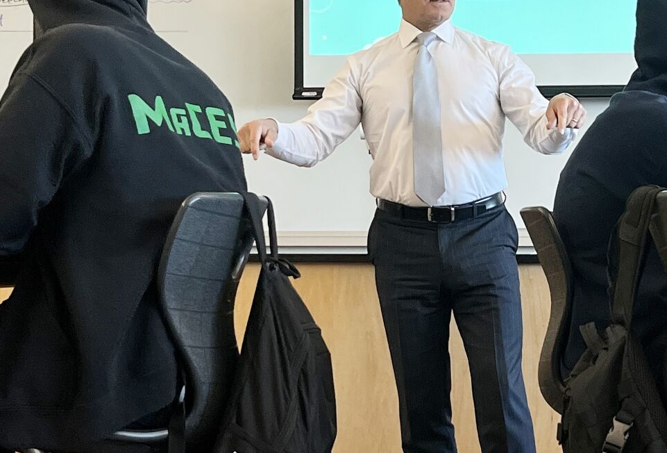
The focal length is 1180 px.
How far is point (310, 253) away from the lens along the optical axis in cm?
370

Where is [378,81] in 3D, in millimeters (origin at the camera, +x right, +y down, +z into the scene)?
(127, -399, 3276)

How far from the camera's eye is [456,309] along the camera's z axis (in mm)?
3094

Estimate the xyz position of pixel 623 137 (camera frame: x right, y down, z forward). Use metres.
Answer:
(0.54, -0.17, 2.15)

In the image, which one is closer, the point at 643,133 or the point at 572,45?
the point at 643,133

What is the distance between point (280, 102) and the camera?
3784 millimetres

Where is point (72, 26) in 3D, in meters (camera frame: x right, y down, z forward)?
(-0.37, -0.29, 1.76)

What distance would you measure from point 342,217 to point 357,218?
0.05 metres

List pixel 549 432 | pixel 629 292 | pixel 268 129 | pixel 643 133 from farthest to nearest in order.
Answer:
pixel 549 432
pixel 268 129
pixel 643 133
pixel 629 292

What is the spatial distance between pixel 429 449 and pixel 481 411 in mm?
173

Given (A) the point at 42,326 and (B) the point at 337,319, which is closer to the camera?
(A) the point at 42,326

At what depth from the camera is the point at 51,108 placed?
167 centimetres

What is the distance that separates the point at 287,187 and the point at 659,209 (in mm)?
2278

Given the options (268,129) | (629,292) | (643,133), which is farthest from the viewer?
(268,129)

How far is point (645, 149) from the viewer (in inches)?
84.0

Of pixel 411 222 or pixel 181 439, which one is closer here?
pixel 181 439

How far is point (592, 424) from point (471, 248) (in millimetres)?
1511

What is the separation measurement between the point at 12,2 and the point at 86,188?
7.86 feet

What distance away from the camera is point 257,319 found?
1720mm

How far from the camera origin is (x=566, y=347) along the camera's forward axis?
204cm

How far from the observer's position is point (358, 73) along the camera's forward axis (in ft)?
10.9

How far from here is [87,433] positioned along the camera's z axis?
1656 mm

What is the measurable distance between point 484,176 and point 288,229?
84cm
